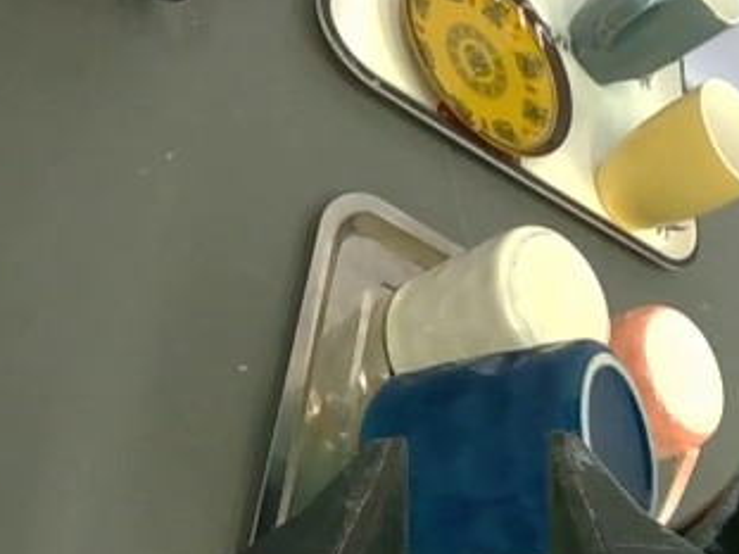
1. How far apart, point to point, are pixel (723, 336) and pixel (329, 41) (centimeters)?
about 38.7 centimeters
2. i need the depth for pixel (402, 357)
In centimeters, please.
about 47.7 centimeters
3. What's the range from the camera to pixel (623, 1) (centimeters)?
about 65.7 centimeters
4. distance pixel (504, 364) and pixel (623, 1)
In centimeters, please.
about 41.6 centimeters
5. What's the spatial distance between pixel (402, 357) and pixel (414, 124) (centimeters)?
about 16.3 centimeters
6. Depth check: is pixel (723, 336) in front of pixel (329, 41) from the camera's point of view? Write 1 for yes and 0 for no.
0
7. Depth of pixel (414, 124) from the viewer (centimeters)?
about 57.1 centimeters
